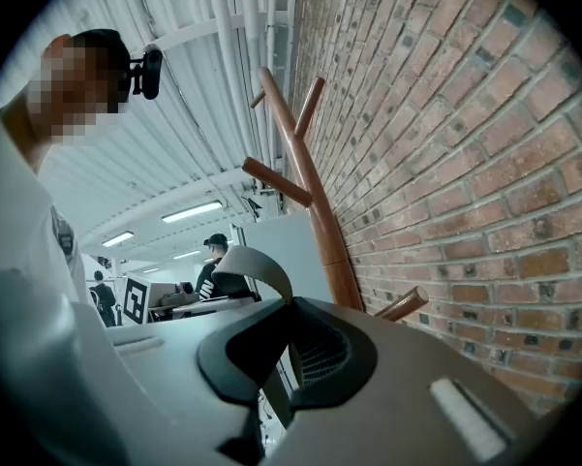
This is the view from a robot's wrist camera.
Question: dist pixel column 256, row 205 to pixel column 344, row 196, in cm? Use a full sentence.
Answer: The distance of pixel column 256, row 205 from pixel column 344, row 196 is about 188 centimetres.

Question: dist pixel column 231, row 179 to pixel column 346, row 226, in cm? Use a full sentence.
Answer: The distance of pixel column 231, row 179 from pixel column 346, row 226 is about 220 centimetres.

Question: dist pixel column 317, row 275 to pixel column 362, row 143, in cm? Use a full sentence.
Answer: The distance of pixel column 317, row 275 from pixel column 362, row 143 is about 64 centimetres.

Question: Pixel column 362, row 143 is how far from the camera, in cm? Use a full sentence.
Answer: Looking through the camera, pixel column 362, row 143 is about 45 centimetres away.

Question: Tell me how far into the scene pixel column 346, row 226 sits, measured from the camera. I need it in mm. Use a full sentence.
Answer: Pixel column 346, row 226 appears at a camera distance of 782 millimetres.

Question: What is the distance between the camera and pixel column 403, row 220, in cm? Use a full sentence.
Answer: The camera sees pixel column 403, row 220 at a depth of 39 centimetres.

